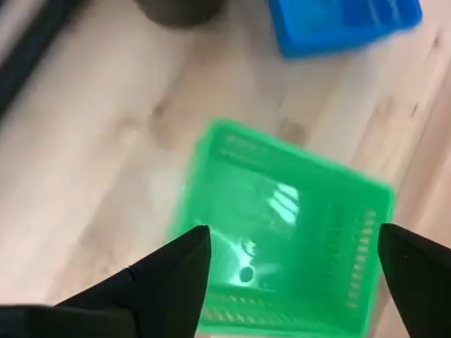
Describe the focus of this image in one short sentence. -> The image is soft and blurry throughout.
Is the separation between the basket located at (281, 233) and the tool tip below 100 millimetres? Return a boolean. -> False
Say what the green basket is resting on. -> a wooden surface
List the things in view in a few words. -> green basket, blue container, dark round object, black bar, wooden surface, black gripper fingers
